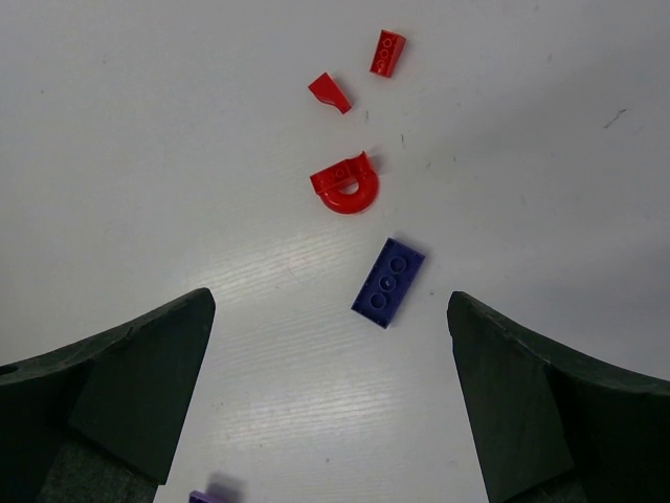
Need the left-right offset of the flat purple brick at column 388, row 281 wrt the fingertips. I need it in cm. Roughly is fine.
right by 4
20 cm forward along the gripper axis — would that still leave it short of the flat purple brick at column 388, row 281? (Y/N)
N
